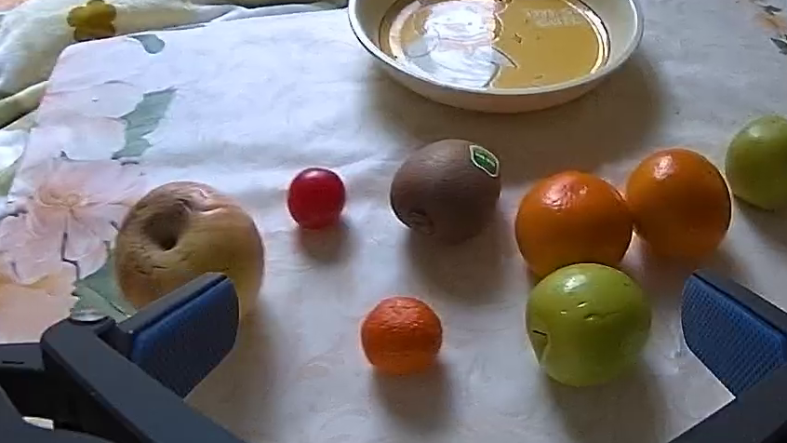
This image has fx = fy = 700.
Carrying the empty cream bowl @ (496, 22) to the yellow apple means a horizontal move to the left in the frame.
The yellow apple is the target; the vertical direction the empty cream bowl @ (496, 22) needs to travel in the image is down.
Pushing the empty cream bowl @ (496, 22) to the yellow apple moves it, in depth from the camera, closer
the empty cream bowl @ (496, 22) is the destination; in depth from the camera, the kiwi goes farther
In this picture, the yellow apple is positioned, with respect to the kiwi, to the left.
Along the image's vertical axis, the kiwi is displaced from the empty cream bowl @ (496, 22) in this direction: down.
